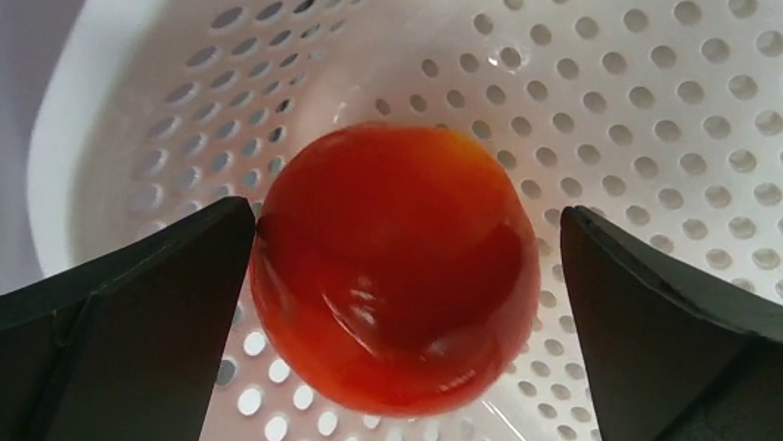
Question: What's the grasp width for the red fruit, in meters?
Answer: about 0.071 meters

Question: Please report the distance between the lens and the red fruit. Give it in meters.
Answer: about 0.128 meters

